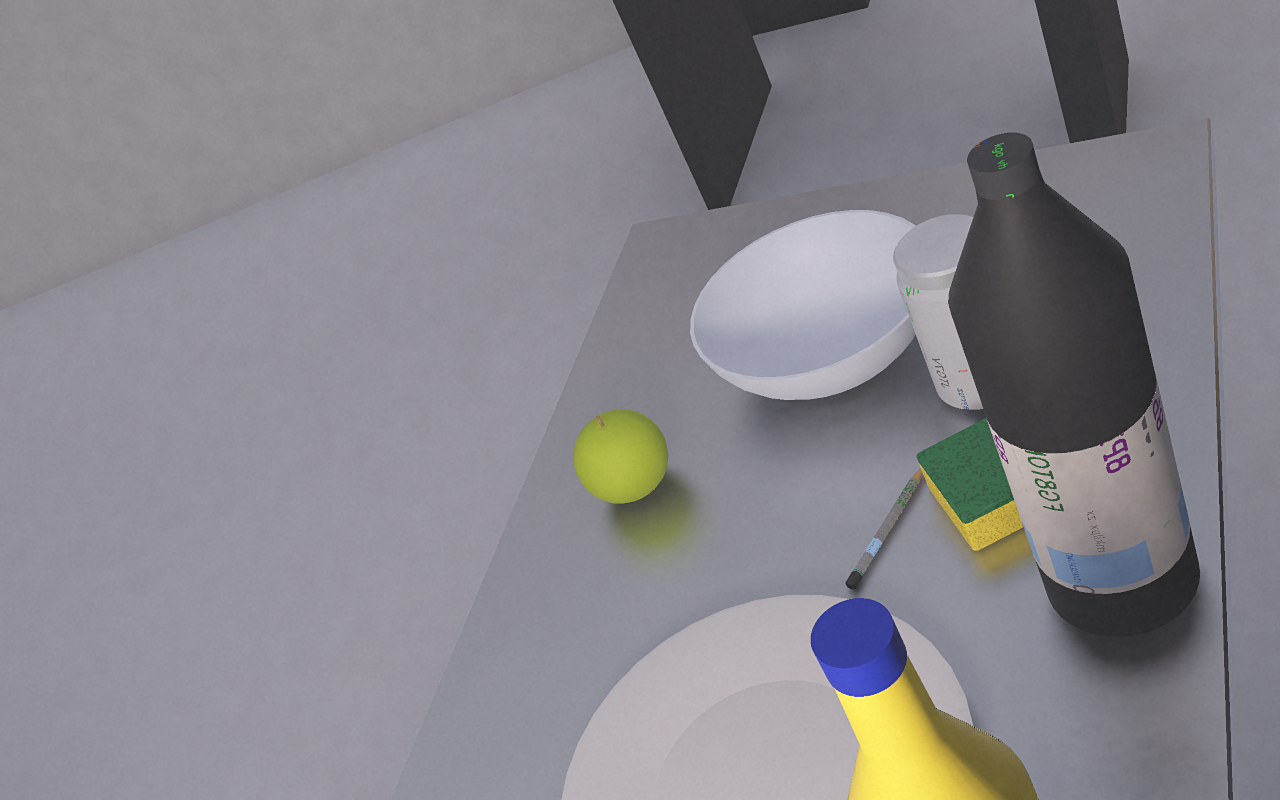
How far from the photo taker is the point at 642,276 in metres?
1.257

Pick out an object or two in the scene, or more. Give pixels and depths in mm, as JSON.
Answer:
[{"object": "bottle", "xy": [1072, 399], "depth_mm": 668}, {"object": "pencil", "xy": [883, 531], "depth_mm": 906}]

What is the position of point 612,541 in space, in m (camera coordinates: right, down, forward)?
(-0.020, 0.105, 1.015)

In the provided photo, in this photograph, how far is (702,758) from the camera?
2.742 ft

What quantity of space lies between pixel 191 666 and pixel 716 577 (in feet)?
4.612

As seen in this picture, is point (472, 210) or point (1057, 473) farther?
point (472, 210)

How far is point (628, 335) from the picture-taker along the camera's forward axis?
1198 millimetres

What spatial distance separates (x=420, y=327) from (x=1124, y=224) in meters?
1.712

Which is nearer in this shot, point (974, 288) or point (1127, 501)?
point (974, 288)

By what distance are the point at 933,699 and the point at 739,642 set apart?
0.140 m

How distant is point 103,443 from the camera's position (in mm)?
2734

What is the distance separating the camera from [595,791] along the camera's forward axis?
32.90 inches

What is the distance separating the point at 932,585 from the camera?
866 mm

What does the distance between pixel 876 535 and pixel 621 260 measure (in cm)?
47.7

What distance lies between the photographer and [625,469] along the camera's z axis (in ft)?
3.263

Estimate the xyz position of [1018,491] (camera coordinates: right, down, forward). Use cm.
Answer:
(20.5, 5.0, 74.4)

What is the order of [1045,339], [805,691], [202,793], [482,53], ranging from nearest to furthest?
1. [1045,339]
2. [805,691]
3. [202,793]
4. [482,53]

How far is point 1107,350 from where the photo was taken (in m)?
0.655
